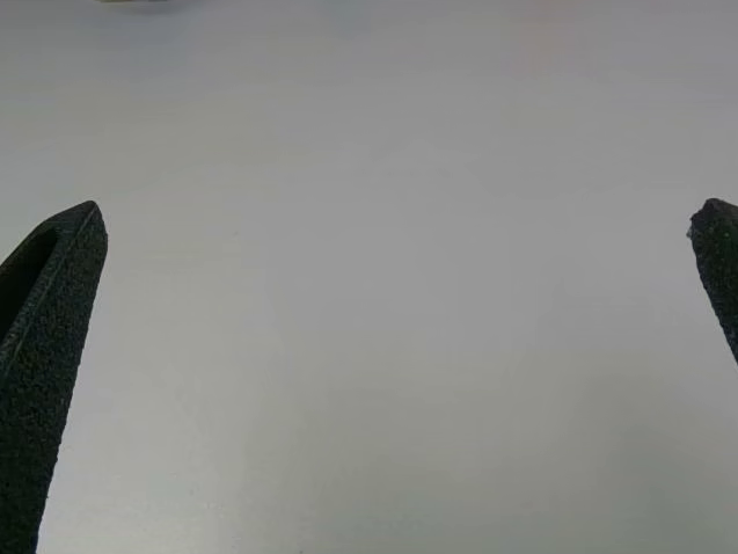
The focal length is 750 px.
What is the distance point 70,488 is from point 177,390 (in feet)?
0.156

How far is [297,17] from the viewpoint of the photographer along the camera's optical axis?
484 millimetres

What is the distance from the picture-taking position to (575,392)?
26.2 centimetres

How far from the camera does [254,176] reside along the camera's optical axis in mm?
355

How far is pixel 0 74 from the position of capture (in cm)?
43.4

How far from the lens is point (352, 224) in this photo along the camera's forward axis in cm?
32.9

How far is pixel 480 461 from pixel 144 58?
328 mm

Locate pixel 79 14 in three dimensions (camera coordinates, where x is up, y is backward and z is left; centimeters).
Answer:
(18.0, -49.8, 19.9)

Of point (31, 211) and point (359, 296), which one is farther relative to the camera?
point (31, 211)

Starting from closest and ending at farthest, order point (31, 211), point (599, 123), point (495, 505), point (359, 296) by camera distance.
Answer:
1. point (495, 505)
2. point (359, 296)
3. point (31, 211)
4. point (599, 123)

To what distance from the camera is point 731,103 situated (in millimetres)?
398

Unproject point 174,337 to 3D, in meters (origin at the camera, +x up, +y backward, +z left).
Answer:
(-0.023, -0.283, 0.074)

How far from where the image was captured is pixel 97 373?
0.887ft

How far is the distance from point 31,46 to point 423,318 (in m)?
0.335

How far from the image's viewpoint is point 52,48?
18.05 inches

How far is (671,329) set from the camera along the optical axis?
0.282 metres

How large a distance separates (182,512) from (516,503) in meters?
0.102

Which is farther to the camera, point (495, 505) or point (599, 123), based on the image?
point (599, 123)

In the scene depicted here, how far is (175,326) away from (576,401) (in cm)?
15.0

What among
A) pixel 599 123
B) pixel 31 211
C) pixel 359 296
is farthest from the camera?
pixel 599 123

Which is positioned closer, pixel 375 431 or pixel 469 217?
pixel 375 431

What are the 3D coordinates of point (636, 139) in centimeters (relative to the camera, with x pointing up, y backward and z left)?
(6.9, -37.4, -13.3)

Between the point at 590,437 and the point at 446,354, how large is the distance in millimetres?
57
